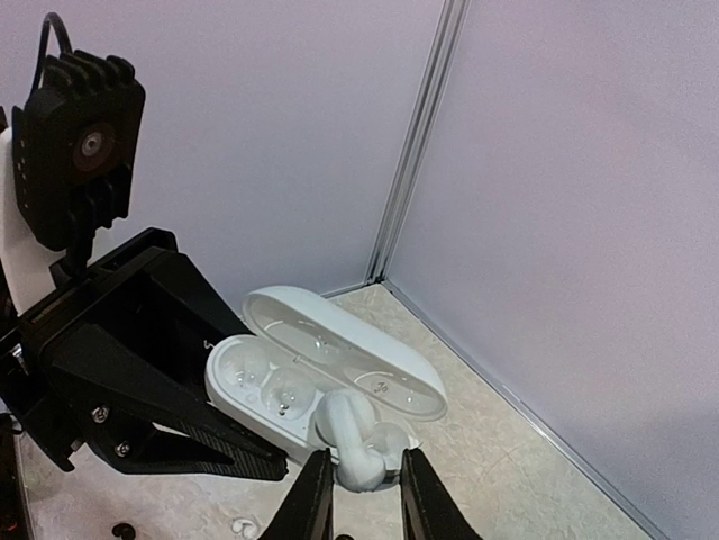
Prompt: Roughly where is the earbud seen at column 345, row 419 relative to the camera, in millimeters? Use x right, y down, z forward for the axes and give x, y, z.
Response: (-4, 38, 93)

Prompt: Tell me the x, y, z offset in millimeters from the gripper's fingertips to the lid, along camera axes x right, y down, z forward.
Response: (-9, -32, 11)

